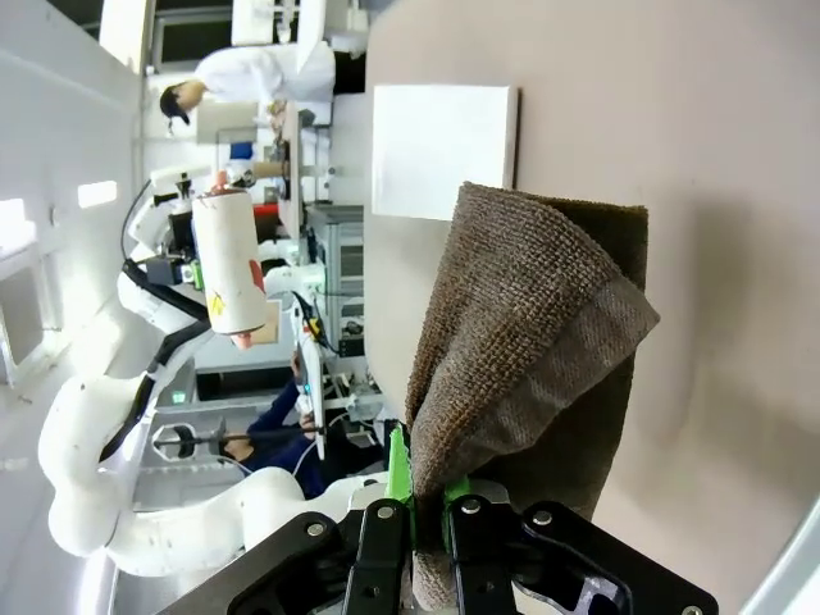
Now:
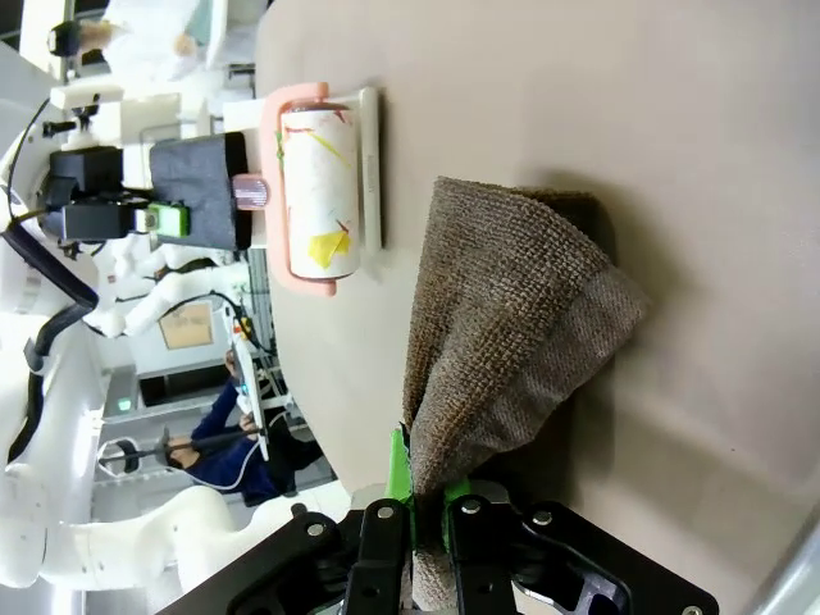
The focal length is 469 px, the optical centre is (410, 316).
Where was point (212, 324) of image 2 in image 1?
[279, 324]
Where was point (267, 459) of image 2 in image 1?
[322, 458]
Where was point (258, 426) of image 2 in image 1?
[317, 424]
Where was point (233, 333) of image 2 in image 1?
[302, 333]
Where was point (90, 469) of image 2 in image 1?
[137, 454]
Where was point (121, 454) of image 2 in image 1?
[176, 439]
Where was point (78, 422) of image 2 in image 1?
hidden
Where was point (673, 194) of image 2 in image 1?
[759, 160]
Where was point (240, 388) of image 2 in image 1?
[302, 388]
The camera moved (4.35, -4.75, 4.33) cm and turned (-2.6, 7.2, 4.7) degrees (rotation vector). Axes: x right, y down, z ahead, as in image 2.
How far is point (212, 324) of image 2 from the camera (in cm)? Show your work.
Match in image 1: (279, 324)
Lens distortion: too large to triangulate
Estimated depth ≈ 287.1 cm
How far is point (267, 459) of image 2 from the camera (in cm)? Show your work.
Match in image 1: (322, 458)
Lens distortion: too large to triangulate
Estimated depth ≈ 235.4 cm
